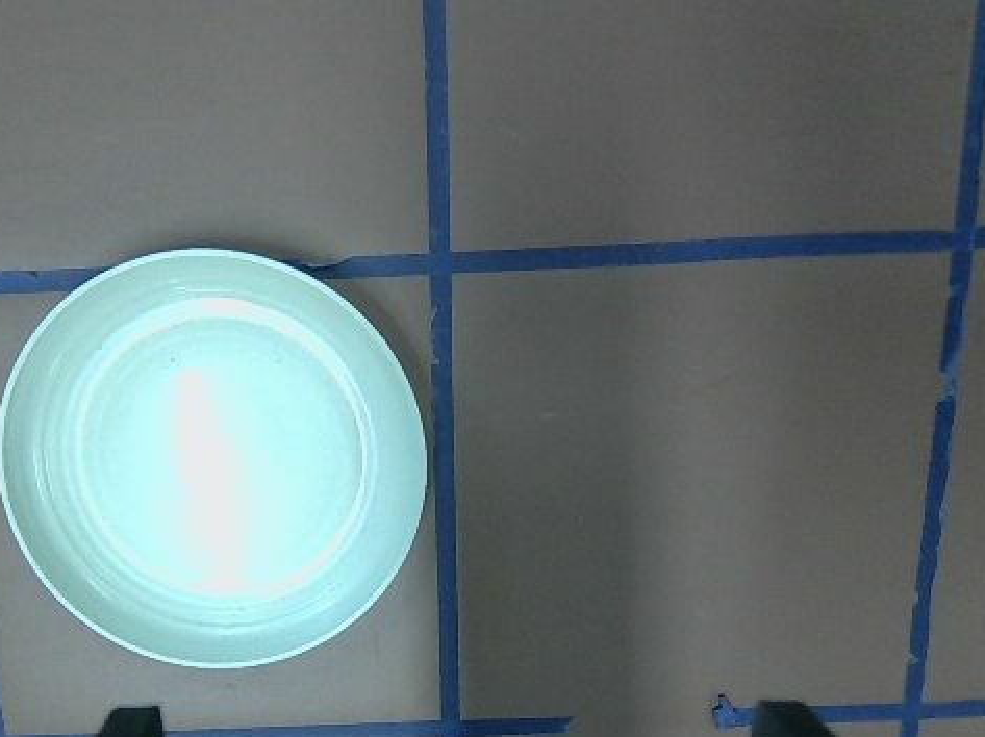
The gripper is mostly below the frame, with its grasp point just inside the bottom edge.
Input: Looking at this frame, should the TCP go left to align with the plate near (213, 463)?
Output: yes
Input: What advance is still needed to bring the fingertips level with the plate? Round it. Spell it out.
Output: thirty-one centimetres
